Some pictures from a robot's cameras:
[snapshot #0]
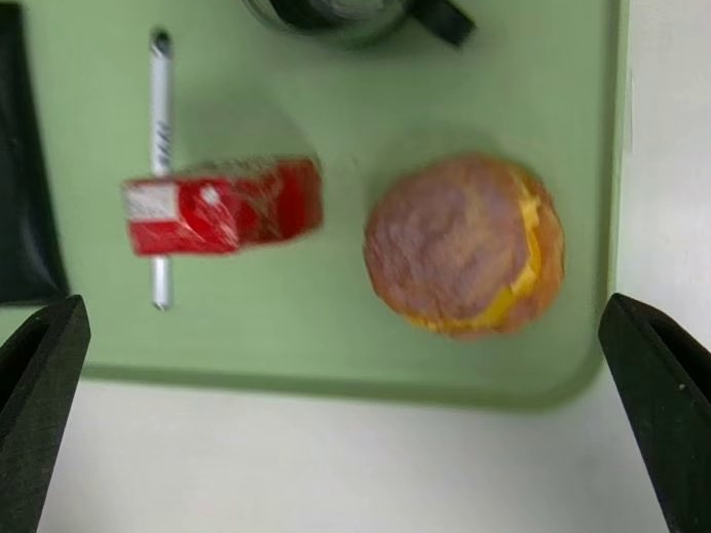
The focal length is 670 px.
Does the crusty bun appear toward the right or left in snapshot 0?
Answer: right
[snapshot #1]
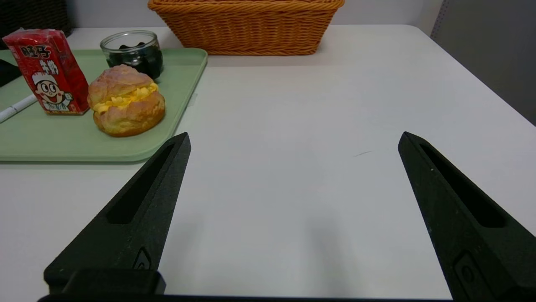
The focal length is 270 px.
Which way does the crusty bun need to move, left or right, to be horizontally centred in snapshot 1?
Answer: right
